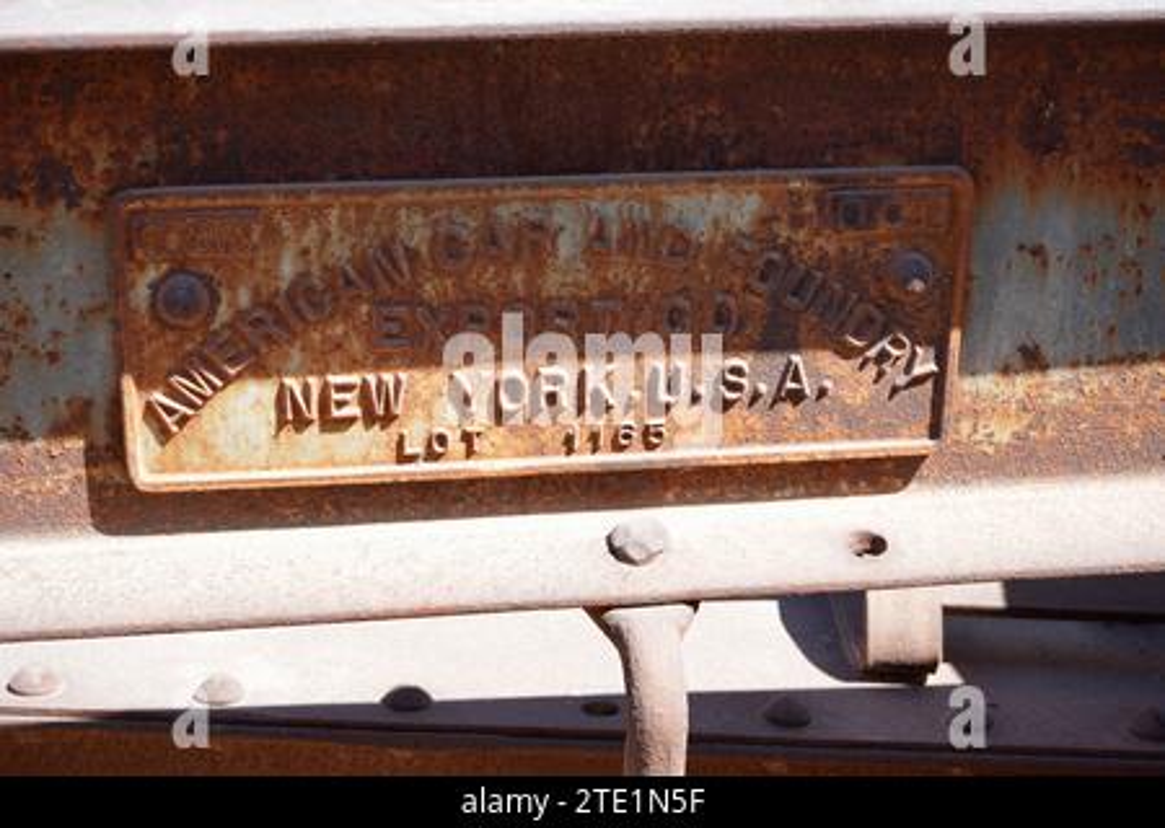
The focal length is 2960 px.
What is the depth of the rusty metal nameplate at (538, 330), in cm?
126.2
